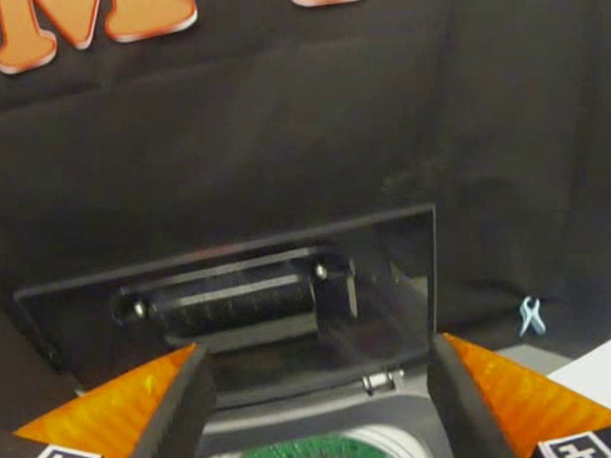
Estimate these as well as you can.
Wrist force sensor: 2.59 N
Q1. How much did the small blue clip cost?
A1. Can't tell from the photo.

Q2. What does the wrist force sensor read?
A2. The wrist force sensor reads 2.59 N.

Q3. Say whether the point at (242, 208) sits closer to the lens than the point near (251, 306) does. True or false?
A3. false

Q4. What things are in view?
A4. In view are a black sheet with orange lettering, a dark glossy panel, a small light blue clip, a round green item, and two gripper fingers with orange parts.

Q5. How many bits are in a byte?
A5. Eight bits.

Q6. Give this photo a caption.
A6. A gripper with orange-sided fingers faces a dark glossy panel in front of a black backdrop.

